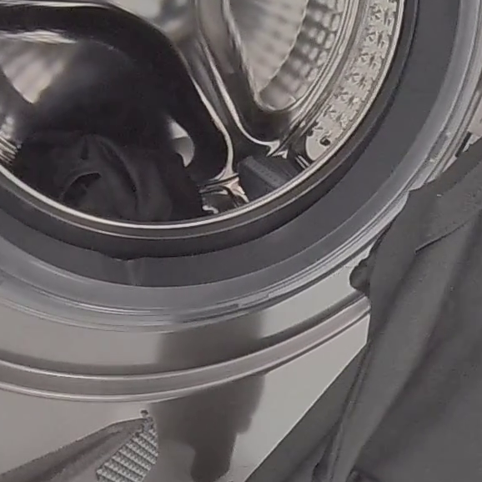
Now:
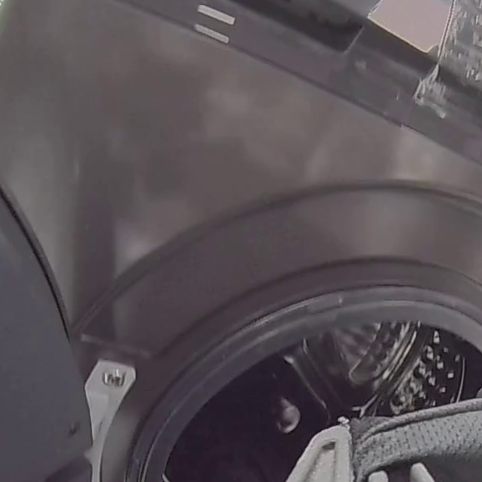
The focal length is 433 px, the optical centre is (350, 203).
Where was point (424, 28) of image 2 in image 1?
out of view
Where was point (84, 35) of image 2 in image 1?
out of view
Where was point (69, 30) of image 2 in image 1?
out of view
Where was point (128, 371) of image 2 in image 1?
out of view
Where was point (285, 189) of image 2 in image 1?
out of view
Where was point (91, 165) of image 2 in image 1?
out of view
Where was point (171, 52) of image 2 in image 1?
out of view
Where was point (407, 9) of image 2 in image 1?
out of view
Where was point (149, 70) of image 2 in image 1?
out of view
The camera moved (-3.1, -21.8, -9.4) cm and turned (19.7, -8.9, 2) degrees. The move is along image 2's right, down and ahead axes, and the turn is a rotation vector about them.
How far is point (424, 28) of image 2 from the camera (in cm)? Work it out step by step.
Match in image 1: out of view, so can't triangulate
Depth by eye ≈ 22.7 cm
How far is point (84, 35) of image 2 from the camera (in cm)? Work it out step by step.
Match in image 1: out of view, so can't triangulate
Depth by eye ≈ 17.5 cm
